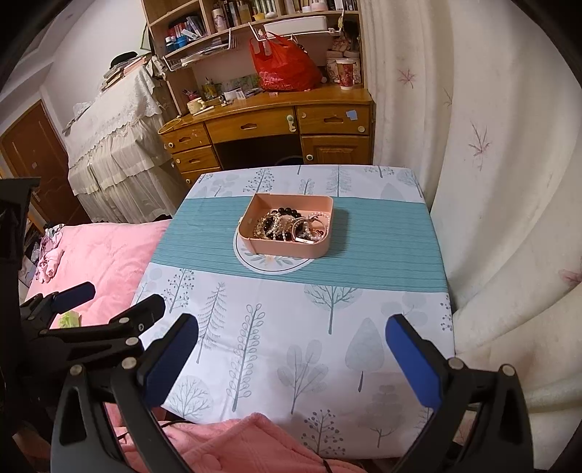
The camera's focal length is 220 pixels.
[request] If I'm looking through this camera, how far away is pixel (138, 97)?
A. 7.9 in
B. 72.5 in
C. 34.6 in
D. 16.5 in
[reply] C.
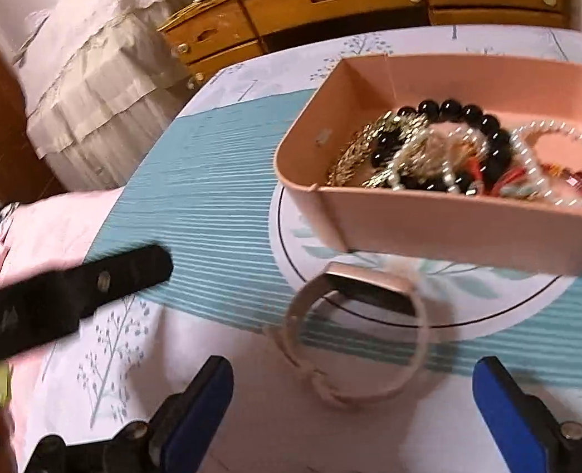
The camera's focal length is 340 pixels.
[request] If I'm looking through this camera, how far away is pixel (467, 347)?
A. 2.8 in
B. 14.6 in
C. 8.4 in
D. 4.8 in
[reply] D.
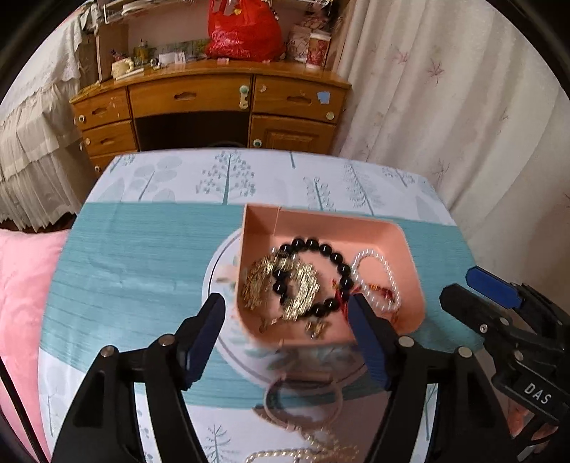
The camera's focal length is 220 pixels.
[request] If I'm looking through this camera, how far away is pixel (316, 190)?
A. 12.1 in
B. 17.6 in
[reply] A.
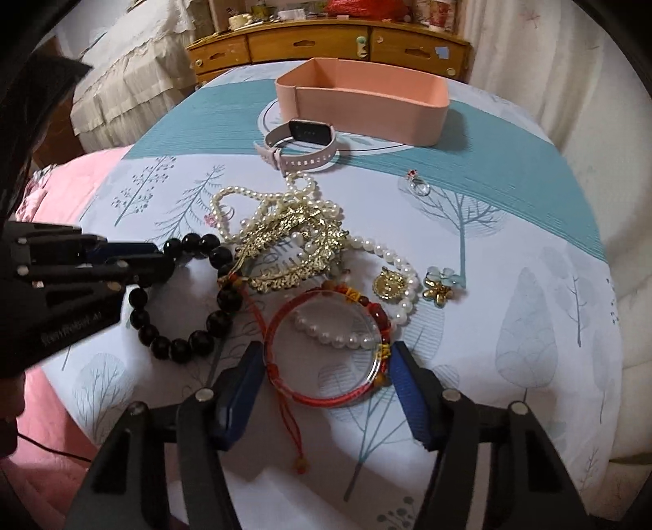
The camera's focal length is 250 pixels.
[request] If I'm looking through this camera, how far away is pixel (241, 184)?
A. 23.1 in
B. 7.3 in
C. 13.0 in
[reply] B.
